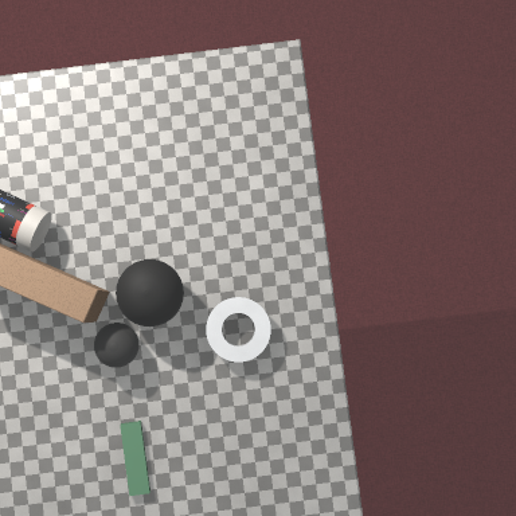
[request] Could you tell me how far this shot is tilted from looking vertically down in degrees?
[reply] 5
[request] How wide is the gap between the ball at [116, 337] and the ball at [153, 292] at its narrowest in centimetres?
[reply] 0.7
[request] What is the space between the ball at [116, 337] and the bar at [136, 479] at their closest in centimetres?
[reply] 5.6
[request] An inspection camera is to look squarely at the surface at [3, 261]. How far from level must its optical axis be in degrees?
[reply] 90
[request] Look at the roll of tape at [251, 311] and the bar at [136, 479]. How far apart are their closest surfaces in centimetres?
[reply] 9.9
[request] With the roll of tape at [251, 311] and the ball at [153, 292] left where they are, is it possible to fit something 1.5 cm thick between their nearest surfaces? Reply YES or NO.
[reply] YES
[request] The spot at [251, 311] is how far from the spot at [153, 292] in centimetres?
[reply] 10.2
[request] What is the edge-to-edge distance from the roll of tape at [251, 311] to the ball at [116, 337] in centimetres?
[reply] 6.5
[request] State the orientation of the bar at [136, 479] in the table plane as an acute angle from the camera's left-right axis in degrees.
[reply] 82
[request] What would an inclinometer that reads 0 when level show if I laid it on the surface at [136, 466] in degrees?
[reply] 0
